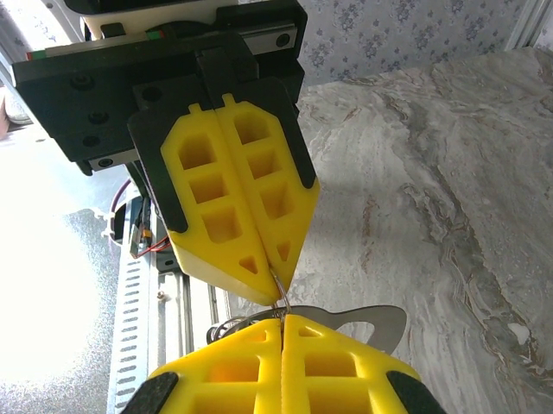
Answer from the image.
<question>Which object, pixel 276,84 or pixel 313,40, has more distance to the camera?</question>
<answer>pixel 313,40</answer>
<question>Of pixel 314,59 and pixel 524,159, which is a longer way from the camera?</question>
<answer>pixel 314,59</answer>
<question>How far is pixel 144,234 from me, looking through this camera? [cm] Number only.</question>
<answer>45.5</answer>
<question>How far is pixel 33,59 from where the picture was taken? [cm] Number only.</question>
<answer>9.7</answer>
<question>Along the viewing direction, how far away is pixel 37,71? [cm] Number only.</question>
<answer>9.4</answer>
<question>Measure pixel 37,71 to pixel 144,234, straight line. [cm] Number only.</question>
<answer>38.4</answer>
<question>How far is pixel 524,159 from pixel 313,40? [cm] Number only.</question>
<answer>42.4</answer>
